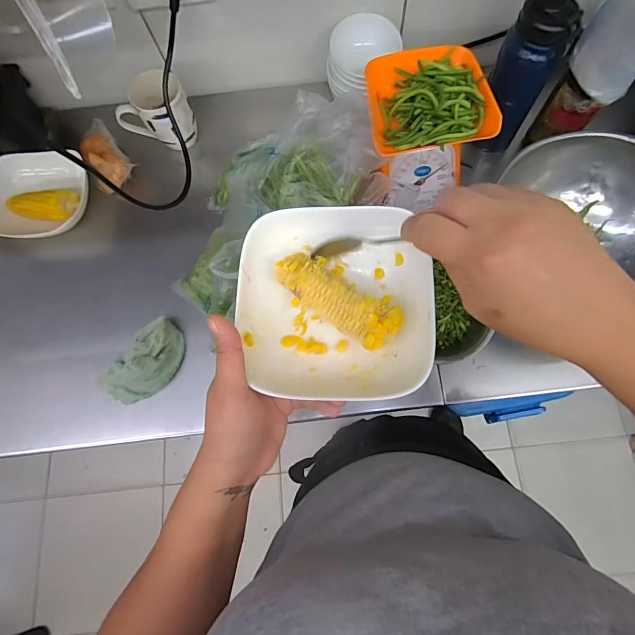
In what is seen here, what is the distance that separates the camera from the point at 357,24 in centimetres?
55.5

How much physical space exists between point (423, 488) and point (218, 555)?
16.8cm

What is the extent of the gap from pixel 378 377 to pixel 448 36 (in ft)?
2.053

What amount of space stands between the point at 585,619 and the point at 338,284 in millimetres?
231

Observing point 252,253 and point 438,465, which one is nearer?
point 252,253

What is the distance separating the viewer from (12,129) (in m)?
0.629

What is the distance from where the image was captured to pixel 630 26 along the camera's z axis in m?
0.399

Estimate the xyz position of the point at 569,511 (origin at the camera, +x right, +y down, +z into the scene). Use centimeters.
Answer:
(97.1, 74.2, 143.5)

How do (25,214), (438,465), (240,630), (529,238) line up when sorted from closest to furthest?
(529,238) → (240,630) → (438,465) → (25,214)

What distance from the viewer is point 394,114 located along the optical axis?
0.488 m

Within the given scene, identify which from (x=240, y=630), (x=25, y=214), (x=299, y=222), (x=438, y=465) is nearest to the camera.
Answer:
(x=240, y=630)

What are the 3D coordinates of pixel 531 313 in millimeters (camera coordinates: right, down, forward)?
(110, -2, 189)

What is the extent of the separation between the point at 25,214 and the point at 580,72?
860mm

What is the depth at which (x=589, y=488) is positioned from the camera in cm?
140.2

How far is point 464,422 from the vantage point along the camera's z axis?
4.343 feet

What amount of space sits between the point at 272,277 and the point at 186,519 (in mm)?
193

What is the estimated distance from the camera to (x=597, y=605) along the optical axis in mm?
183

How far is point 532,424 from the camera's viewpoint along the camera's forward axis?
1.263m

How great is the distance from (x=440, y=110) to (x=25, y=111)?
661 mm

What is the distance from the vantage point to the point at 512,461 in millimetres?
1291

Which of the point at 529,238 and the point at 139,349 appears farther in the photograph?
the point at 139,349

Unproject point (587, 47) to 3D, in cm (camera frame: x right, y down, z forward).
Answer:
(34.0, -33.9, 44.5)

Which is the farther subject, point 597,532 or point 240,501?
point 597,532
